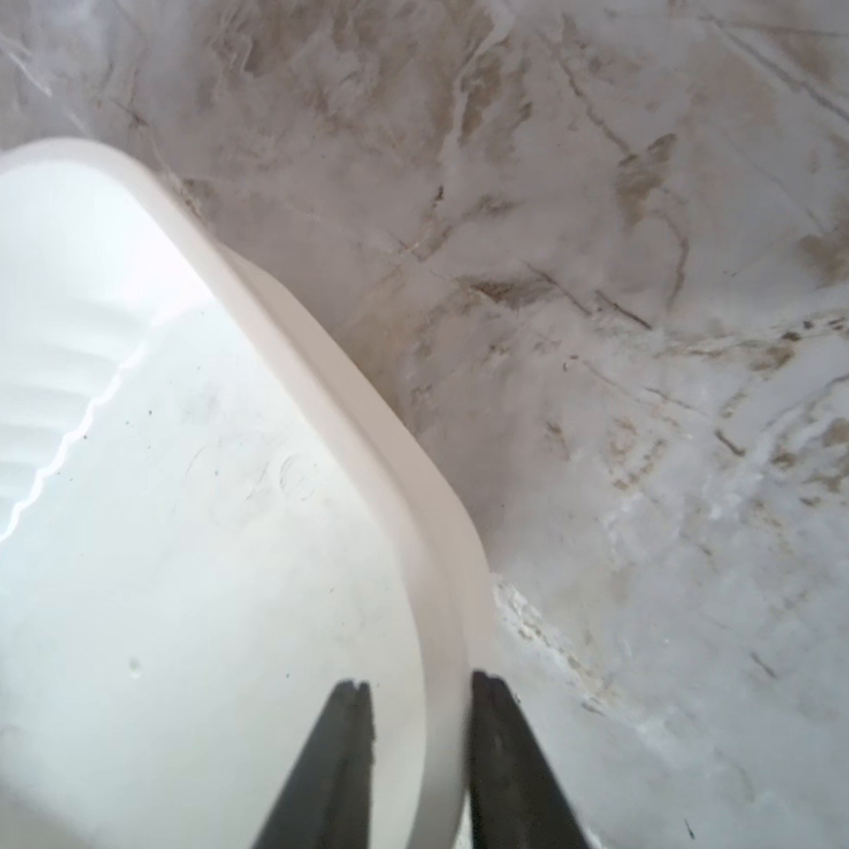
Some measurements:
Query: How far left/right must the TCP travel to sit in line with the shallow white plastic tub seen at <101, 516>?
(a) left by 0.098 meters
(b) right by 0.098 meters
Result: (a)
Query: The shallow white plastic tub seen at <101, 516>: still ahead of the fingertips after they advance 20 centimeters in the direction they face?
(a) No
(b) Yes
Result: (a)
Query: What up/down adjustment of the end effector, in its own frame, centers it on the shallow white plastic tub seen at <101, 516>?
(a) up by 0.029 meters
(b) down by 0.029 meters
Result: (b)
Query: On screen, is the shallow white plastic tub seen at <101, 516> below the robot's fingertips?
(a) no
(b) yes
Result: (a)
